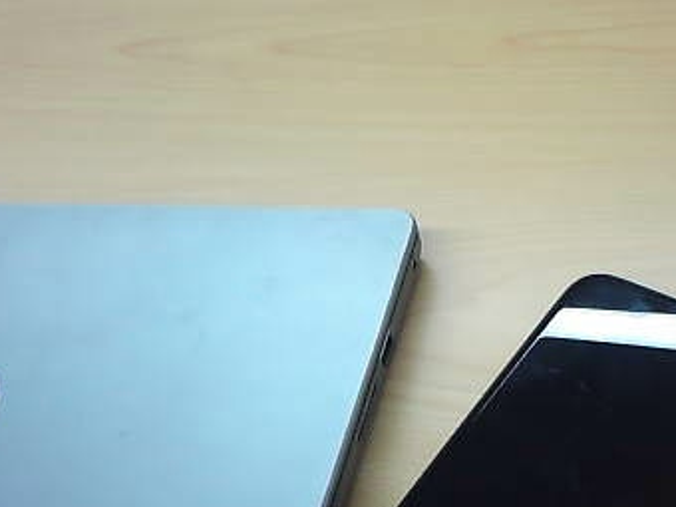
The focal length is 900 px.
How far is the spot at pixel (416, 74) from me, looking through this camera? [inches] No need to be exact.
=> 19 in
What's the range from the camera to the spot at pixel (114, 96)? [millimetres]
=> 540 mm
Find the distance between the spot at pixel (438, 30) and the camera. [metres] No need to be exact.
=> 0.50 m
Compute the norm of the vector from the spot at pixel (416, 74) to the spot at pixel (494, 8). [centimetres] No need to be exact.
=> 7 cm
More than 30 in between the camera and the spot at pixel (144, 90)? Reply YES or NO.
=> NO
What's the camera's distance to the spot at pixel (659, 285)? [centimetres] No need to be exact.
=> 34 cm
